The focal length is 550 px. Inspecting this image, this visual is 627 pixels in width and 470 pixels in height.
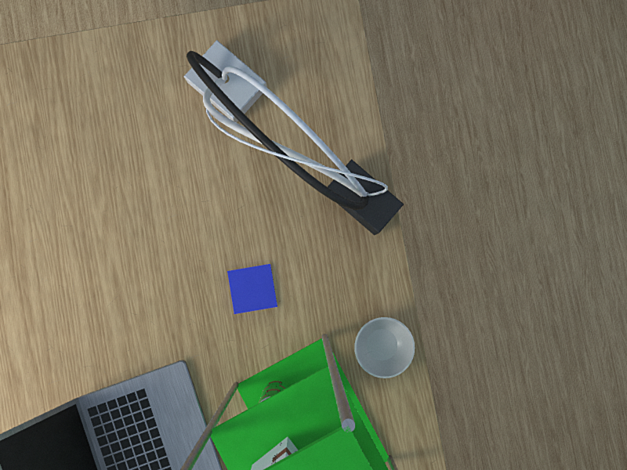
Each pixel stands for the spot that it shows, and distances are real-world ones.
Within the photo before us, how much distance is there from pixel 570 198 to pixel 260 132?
1.194 m

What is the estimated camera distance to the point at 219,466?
3.335 ft

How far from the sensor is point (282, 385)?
1002 mm

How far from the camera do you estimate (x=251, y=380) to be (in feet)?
3.379

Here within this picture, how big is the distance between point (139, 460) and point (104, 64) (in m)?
0.755

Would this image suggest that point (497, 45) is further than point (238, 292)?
Yes

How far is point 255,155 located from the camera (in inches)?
41.82

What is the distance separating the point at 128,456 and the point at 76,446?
0.305ft

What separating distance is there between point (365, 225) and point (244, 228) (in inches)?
9.10

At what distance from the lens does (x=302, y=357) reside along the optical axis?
1034 mm

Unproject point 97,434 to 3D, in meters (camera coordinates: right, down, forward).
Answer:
(-0.400, 0.369, 1.015)

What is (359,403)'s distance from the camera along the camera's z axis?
1030 mm

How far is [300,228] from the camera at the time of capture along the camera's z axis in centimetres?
105.5

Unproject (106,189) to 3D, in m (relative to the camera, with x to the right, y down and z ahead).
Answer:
(-0.397, -0.088, 1.054)

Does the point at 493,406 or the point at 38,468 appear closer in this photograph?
the point at 38,468

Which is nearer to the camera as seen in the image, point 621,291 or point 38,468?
point 38,468

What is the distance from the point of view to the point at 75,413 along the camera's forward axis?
100.2 centimetres

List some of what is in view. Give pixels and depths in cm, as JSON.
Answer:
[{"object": "tile", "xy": [251, 288], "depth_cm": 104.1}, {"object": "bowl", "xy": [384, 347], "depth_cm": 104.0}]
